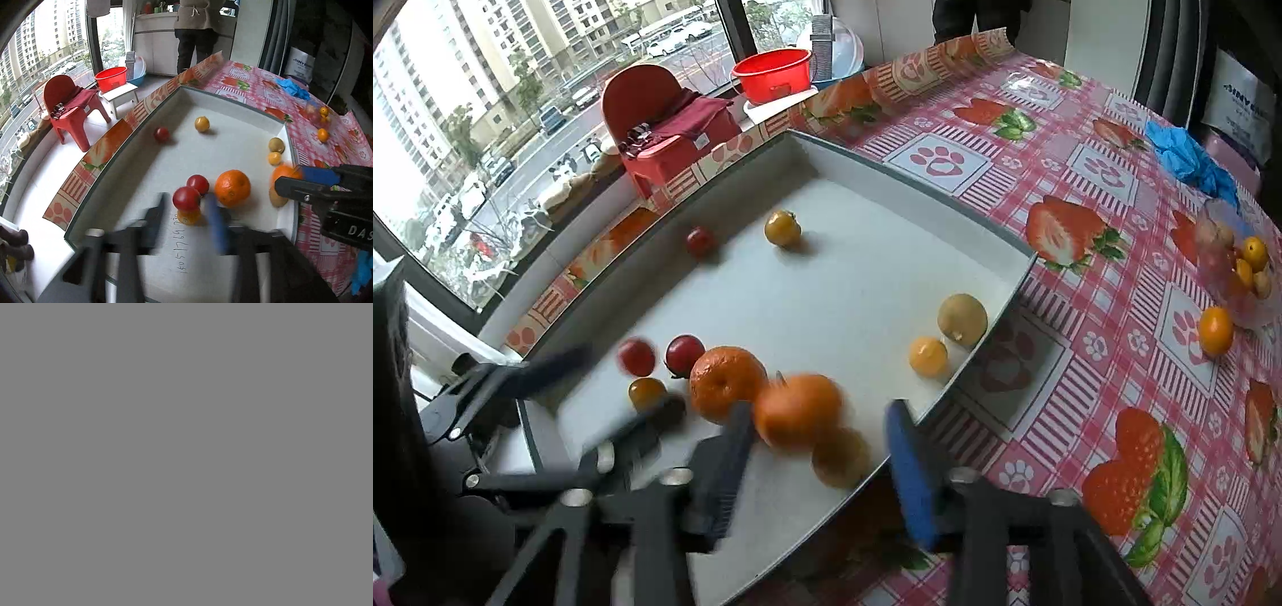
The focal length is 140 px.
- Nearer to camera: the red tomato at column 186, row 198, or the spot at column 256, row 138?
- the red tomato at column 186, row 198
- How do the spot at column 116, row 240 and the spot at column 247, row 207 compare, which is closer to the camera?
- the spot at column 116, row 240
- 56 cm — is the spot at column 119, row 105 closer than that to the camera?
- no
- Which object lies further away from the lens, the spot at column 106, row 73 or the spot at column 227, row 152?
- the spot at column 106, row 73
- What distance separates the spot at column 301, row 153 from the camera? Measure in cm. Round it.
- 22 cm
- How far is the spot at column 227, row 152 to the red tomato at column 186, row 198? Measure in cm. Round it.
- 11 cm
